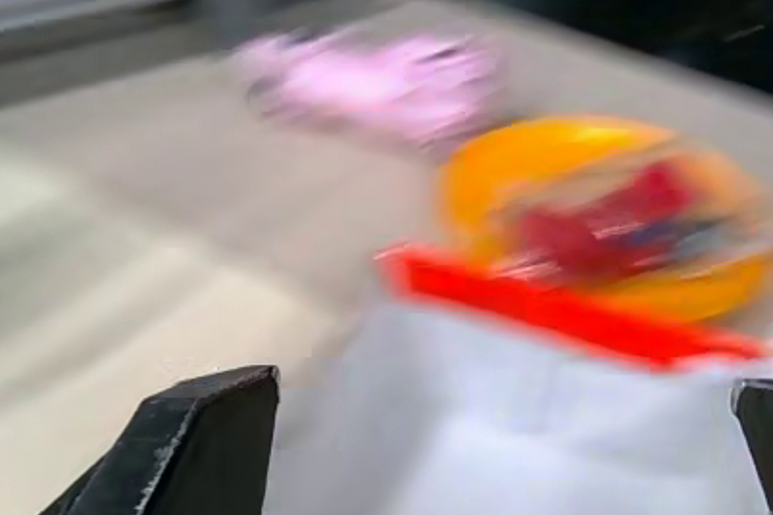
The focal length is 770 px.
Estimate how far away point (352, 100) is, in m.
0.463
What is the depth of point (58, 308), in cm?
36.4
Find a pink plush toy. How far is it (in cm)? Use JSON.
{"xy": [420, 89], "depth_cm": 45.5}
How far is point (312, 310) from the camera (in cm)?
37.8
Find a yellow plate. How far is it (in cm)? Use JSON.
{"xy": [698, 294], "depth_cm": 38.7}
